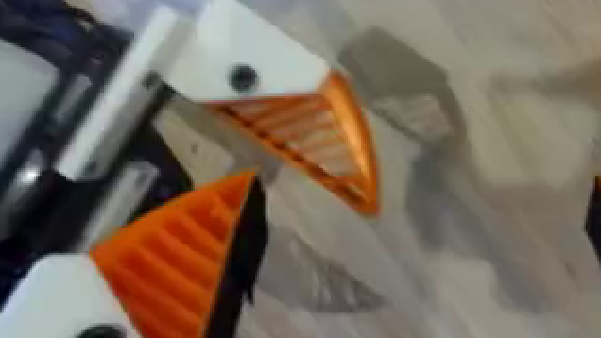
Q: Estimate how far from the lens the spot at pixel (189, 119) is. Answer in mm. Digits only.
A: 467
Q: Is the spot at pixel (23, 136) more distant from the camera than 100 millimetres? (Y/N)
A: Y
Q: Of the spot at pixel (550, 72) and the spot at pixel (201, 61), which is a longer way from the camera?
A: spot at pixel (550, 72)
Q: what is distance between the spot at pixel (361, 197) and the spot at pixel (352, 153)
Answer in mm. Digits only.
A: 19
